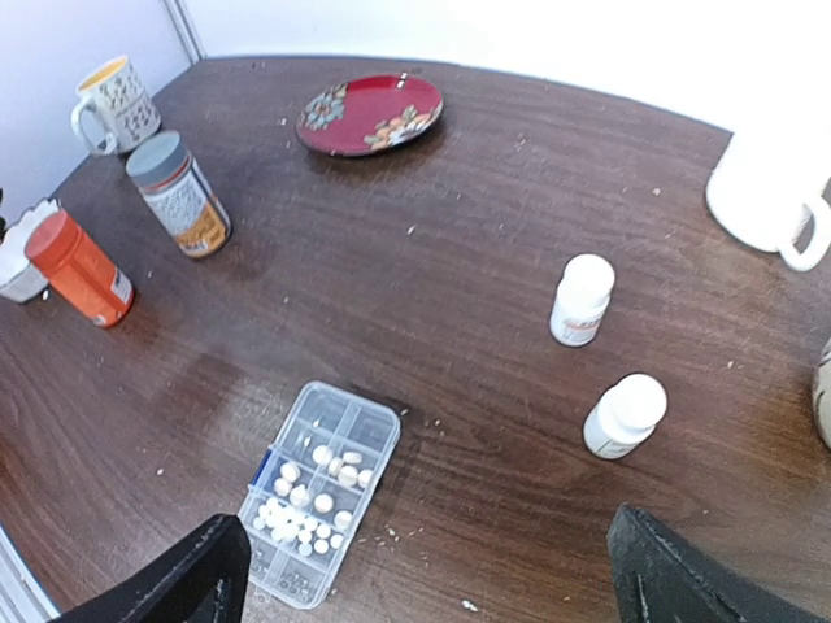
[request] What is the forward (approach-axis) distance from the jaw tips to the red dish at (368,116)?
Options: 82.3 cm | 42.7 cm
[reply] 42.7 cm
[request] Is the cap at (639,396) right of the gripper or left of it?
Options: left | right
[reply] right
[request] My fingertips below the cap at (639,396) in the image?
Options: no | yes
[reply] yes
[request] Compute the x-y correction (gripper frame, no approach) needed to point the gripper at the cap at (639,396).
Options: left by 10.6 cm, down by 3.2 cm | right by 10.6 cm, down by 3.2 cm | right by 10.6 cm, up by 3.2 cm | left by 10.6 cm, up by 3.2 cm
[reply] right by 10.6 cm, down by 3.2 cm
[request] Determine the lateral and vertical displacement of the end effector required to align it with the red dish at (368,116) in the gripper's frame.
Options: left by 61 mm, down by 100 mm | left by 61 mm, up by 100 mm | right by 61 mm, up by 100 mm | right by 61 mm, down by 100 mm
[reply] left by 61 mm, up by 100 mm
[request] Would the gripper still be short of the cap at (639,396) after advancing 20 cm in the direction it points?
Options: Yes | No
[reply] No
